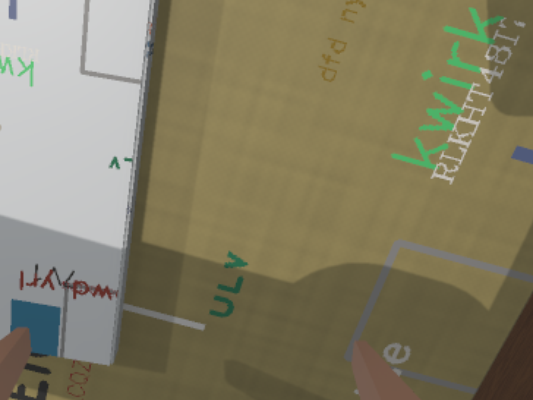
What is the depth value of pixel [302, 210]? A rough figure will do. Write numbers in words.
Seventeen centimetres.
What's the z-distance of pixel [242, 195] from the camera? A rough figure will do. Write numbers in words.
Seventeen centimetres.
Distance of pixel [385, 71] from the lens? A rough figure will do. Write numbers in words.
Sixteen centimetres.
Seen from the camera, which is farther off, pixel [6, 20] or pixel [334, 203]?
Pixel [334, 203].
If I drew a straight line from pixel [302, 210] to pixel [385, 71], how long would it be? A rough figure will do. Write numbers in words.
Five centimetres.
